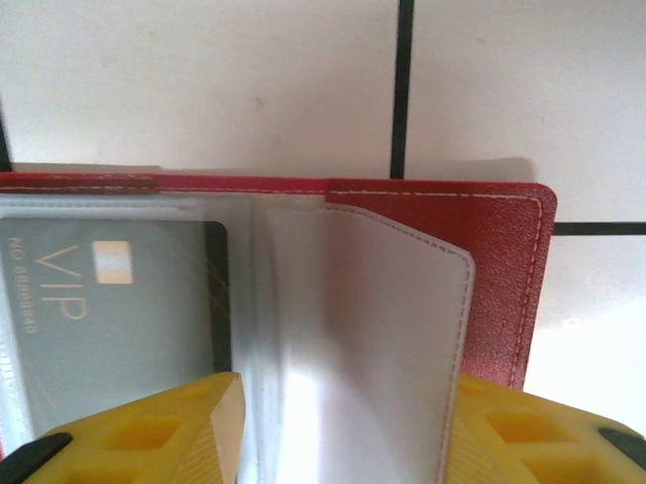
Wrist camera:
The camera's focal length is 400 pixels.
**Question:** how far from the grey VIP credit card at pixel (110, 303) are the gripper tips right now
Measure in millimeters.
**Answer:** roughly 60 millimeters

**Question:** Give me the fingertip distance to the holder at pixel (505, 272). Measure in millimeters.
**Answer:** roughly 56 millimeters

